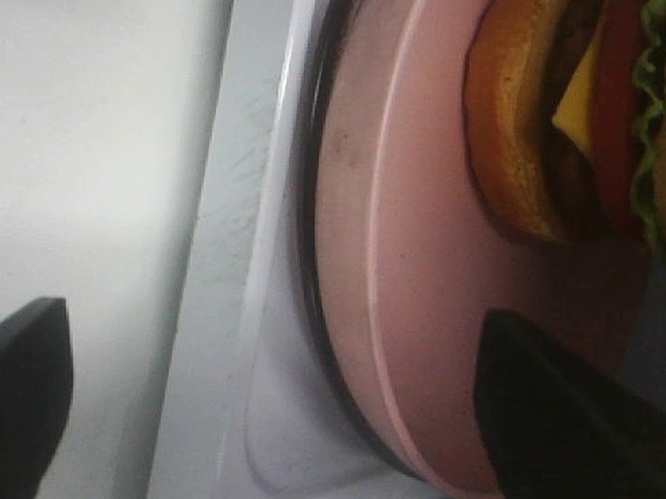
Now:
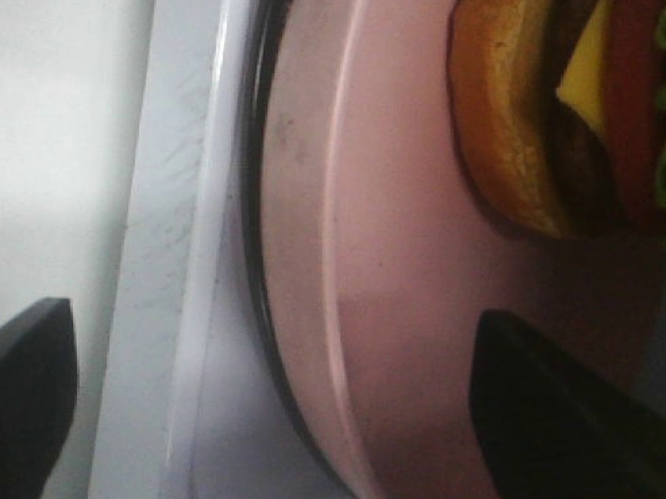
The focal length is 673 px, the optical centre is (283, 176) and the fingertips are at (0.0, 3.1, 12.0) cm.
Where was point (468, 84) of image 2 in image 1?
[480, 111]
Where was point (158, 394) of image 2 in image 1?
[222, 350]
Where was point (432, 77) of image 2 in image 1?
[453, 106]
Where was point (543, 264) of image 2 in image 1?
[541, 265]
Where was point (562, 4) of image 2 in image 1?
[559, 48]
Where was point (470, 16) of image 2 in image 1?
[484, 55]
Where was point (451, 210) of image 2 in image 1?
[462, 217]
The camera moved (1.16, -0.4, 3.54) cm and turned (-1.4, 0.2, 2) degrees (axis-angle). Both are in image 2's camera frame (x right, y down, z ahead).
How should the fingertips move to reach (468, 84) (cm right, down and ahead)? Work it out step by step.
Same point in image 1: (480, 111)
Lens distortion: small
Without the rotation = (480, 111) rotated by (1.4, -0.2, -2) degrees = (475, 88)
Disparity in x = 475 - 468 = 7 px, too small to triangulate
Estimated depth ~ 18.4 cm
Right of the camera = (x - centre x) * depth / focal length = (468 - 283) * 18.4 / 673 = 5.1 cm
Down from the camera = (y - centre y) * depth / focal length = (84 - 176) * 18.4 / 673 = -2.5 cm
Offset = (right, down, depth) - fingertips = (5.1, -2.5, 18.4) - (0.0, 3.1, 12.0) = (5.1, -5.6, 6.4) cm
If I closed now, would that point be between the fingertips? no
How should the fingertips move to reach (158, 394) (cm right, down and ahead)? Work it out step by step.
Same point in image 1: (222, 350)
Lens distortion: small
Without the rotation = (222, 350) rotated by (1.4, -0.2, -2) degrees = (226, 335)
Disparity in x = 226 - 158 = 68 px
Pixels from centre = 226 - 283 = -57 px
Depth = (focal length * move right - pixels from centre * move ahead) / disparity = (673 * 1.16 - (-57) * 3.54) / 68 = (780.68 - (-201.78)) / 68 = 982.46 / 68 = 14.4 cm
Right of the camera = (x - centre x) * depth / focal length = (158 - 283) * 14.4 / 673 = -2.7 cm
Down from the camera = (y - centre y) * depth / focal length = (394 - 176) * 14.4 / 673 = 4.7 cm
Offset = (right, down, depth) - fingertips = (-2.7, 4.7, 14.4) - (0.0, 3.1, 12.0) = (-2.7, 1.6, 2.4) cm
If I closed now, would that point be between the fingertips? no
